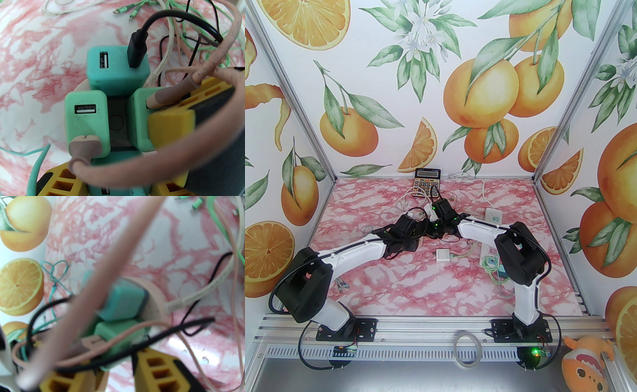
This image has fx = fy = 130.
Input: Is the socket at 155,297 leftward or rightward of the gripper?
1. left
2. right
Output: 2.
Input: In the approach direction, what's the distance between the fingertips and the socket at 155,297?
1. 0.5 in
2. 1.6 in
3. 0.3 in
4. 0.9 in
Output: 2.
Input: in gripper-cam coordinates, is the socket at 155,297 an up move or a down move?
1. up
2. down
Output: 1.
